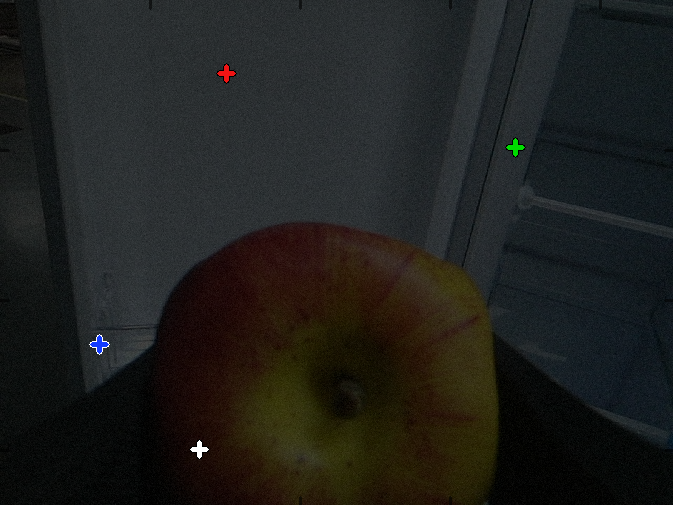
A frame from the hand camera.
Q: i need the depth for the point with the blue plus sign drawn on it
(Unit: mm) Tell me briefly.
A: Roughly 448 millimeters.
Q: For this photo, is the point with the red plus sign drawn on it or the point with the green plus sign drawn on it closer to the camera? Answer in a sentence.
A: The point with the red plus sign drawn on it is nearer the lens.
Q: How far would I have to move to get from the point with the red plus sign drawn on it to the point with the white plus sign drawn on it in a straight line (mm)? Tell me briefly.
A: Best guess: 364 millimeters.
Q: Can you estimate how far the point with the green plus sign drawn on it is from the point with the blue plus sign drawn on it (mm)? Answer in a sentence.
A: That's roughly 422 millimeters.
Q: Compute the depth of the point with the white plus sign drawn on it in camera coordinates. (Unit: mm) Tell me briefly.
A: 70 millimeters, roughly.
